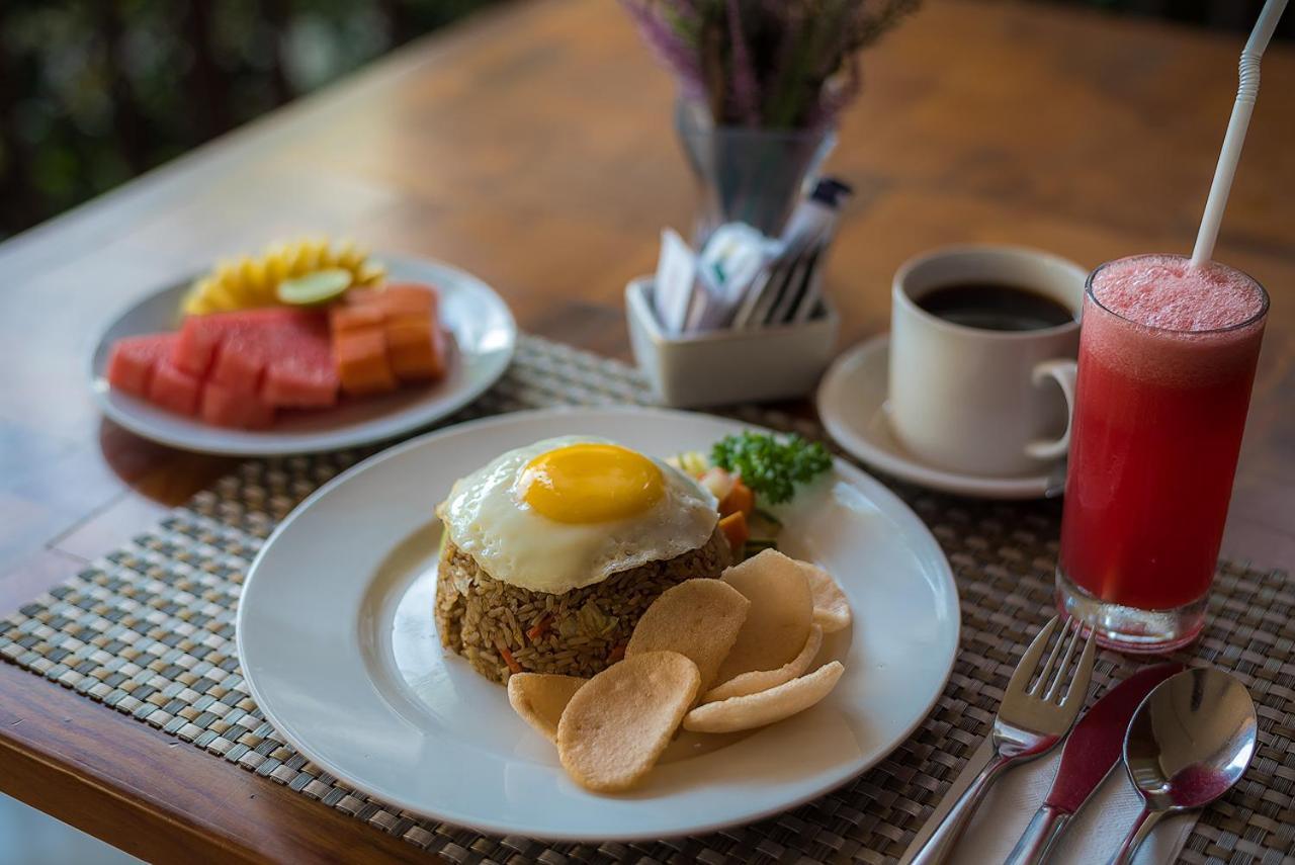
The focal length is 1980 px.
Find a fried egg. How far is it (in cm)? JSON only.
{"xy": [575, 514], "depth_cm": 72.2}
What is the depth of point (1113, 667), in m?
0.75
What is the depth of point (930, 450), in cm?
85.2
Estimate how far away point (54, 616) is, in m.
0.79
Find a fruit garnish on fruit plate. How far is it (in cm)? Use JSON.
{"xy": [285, 339], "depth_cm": 93.6}
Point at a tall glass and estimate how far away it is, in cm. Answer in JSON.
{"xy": [1154, 453], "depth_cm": 71.8}
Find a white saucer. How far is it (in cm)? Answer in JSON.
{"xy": [878, 440], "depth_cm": 87.6}
